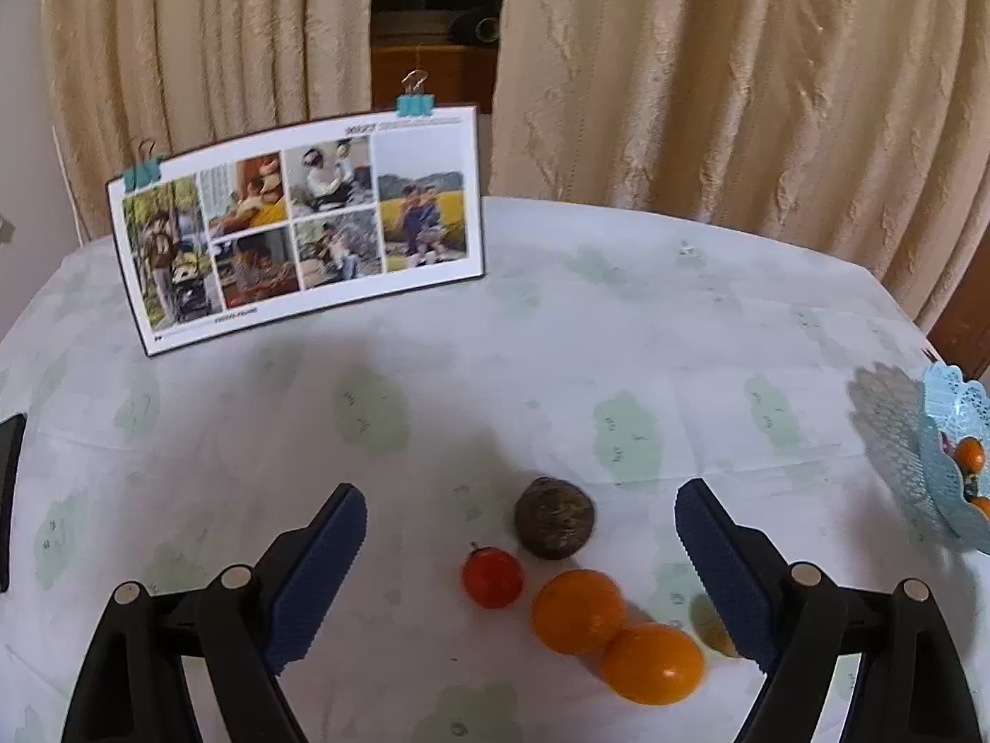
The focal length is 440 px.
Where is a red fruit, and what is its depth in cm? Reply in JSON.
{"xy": [491, 572], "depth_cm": 16.9}
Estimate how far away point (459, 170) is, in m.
0.307
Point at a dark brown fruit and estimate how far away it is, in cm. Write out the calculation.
Position in the image: (554, 514)
Opposite edges: (519, 498), (587, 540)
Span in pixels = √((587 - 519)² + (540 - 498)²) = 80 px
Actual span ≈ 3.8 cm
Distance from the camera = focal length · actual span / span in pixels = 440 · 3.8 / 80 = 20.9 cm
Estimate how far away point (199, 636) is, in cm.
4.7
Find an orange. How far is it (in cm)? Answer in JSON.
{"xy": [578, 610], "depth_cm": 15.0}
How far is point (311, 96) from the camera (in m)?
0.445
